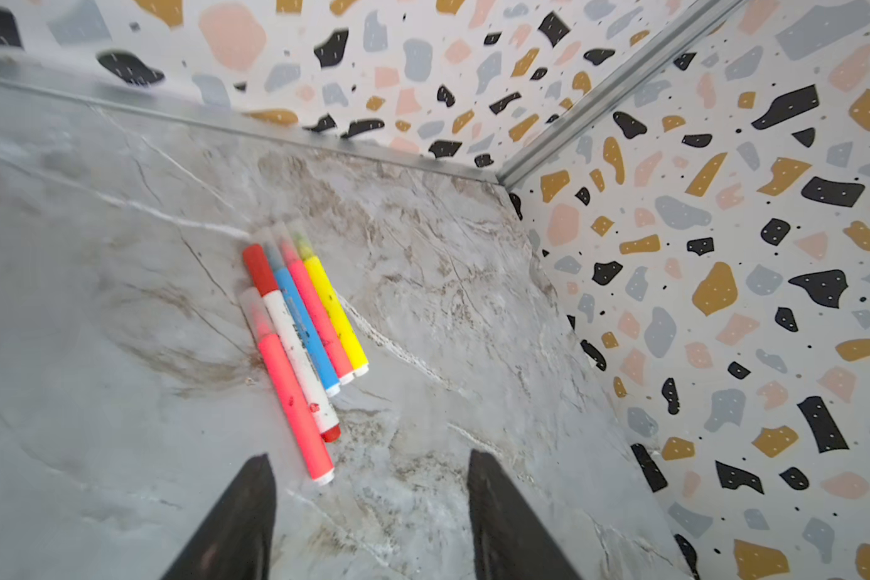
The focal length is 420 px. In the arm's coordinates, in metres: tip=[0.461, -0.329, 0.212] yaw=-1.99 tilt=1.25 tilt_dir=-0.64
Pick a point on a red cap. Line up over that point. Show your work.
Red cap: at (260, 270)
Going straight down, the gripper lands at: (160, 574)
Gap right in the image ~ 0.014 m
Gap up in the image ~ 0.172 m
Image right, in the arm's axes = (cos(yaw), sin(yaw)) = (cos(-1.99), sin(-1.99)) = (-0.407, -0.913)
Image up, in the arm's axes = (-sin(yaw), cos(yaw)) = (0.913, -0.407)
Move = gap right * image right + gap up * image up = 0.014 * (-0.407, -0.913) + 0.172 * (0.913, -0.407) = (0.151, -0.083) m
New position = tip + move = (0.461, -0.329) + (0.151, -0.083) = (0.612, -0.412) m
Length of the move = sqrt(0.151**2 + (-0.083)**2) = 0.172 m
Lined up to begin with (within 0.02 m)? 0.172 >= 0.02, so no
